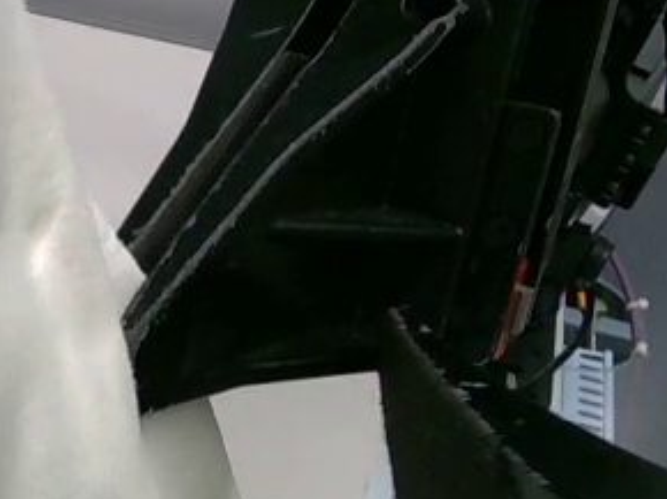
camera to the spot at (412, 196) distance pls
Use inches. 6.6 in.
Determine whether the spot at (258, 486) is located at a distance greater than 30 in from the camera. No.
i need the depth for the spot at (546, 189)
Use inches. 6.8 in.
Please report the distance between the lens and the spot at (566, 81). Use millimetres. 175 mm.
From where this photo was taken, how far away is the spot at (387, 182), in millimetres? 167 mm.
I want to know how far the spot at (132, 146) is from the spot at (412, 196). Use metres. 0.702 m.
